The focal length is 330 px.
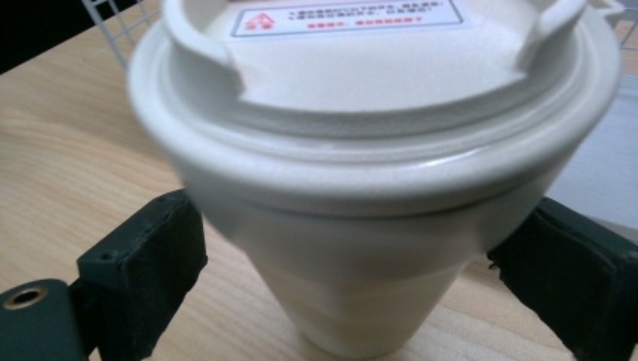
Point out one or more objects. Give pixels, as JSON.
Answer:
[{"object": "cup", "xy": [376, 187]}]

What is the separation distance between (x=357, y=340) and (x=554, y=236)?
0.079m

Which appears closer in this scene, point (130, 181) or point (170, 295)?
point (170, 295)

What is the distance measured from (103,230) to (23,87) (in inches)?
10.50

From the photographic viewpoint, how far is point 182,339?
0.166 m

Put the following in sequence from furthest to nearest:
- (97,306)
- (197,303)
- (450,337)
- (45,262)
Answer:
(45,262)
(197,303)
(450,337)
(97,306)

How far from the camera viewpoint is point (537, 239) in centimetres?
7.3

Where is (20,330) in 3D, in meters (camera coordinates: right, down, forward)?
(-0.046, 0.023, 0.050)

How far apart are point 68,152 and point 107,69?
0.459ft

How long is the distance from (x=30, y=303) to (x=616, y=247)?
106 millimetres

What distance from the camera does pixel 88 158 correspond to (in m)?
0.266

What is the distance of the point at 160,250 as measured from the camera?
0.071 m

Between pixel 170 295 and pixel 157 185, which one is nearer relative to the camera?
pixel 170 295

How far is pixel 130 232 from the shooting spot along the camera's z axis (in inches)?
2.70

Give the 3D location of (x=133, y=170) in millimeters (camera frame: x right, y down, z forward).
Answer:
(-143, -7, 252)

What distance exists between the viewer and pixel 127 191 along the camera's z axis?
237 mm

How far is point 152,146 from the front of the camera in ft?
0.880

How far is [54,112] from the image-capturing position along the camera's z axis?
320 millimetres
